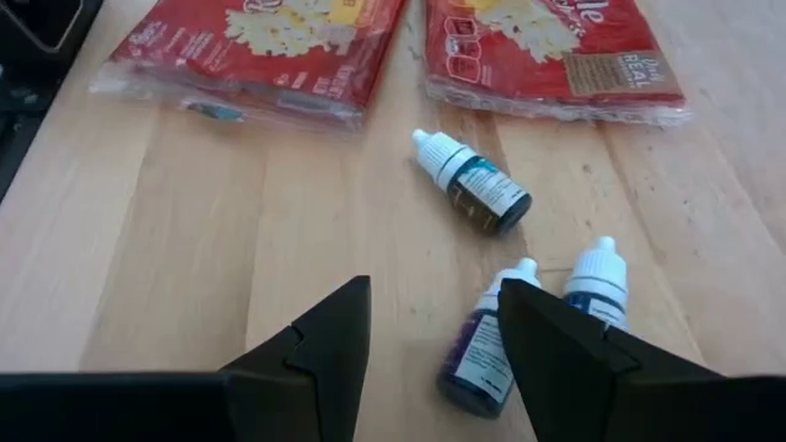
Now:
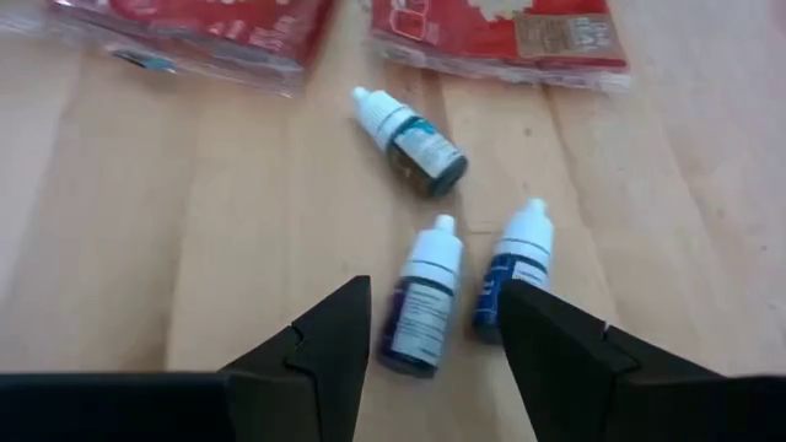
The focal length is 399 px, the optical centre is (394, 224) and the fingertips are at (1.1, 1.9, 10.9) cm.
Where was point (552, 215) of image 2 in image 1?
[622, 252]
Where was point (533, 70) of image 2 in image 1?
[587, 107]
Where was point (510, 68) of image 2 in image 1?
[564, 106]
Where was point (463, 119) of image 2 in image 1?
[520, 157]
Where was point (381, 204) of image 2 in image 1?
[444, 242]
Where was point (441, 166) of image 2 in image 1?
[507, 204]
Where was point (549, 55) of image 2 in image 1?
[602, 93]
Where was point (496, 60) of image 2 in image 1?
[550, 99]
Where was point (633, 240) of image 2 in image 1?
[710, 275]
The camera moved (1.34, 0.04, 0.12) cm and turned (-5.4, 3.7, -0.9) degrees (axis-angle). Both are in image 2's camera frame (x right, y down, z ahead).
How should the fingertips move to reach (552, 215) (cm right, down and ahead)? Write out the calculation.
In image 1: (622, 252)
Lens distortion: small
Without the rotation = (622, 252) rotated by (5.4, -3.7, 0.9) degrees = (588, 217)
Shift in x = 588 - 552 = 36 px
Pixels from centre = 588 - 394 = 194 px
Depth = (focal length × move right - pixels from centre × move ahead) / shift = (399 × 1.34 - 194 × 0.12) / 36 = (534.66 - 23.28) / 36 = 511.38 / 36 = 14.2 cm
Right of the camera = (x - centre x) × depth / focal length = (552 - 394) × 14.2 / 399 = 5.6 cm
Down from the camera = (y - centre y) × depth / focal length = (215 - 224) × 14.2 / 399 = -0.3 cm
Offset = (right, down, depth) - fingertips = (5.6, -0.3, 14.2) - (1.1, 1.9, 10.9) = (4.5, -2.2, 3.3) cm
Would the fingertips close on that exact spot? no
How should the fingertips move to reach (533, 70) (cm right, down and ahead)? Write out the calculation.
In image 1: (587, 107)
Lens distortion: small
Without the rotation = (587, 107) rotated by (5.4, -3.7, 0.9) degrees = (564, 72)
Shift in x = 564 - 533 = 31 px
Pixels from centre = 564 - 394 = 170 px
Depth = (focal length × move right - pixels from centre × move ahead) / shift = (399 × 1.34 - 170 × 0.12) / 31 = (534.66 - 20.4) / 31 = 514.26 / 31 = 16.6 cm
Right of the camera = (x - centre x) × depth / focal length = (533 - 394) × 16.6 / 399 = 5.8 cm
Down from the camera = (y - centre y) × depth / focal length = (70 - 224) × 16.6 / 399 = -6.4 cm
Offset = (right, down, depth) - fingertips = (5.8, -6.4, 16.6) - (1.1, 1.9, 10.9) = (4.7, -8.3, 5.7) cm
Would the fingertips close on that exact spot? no
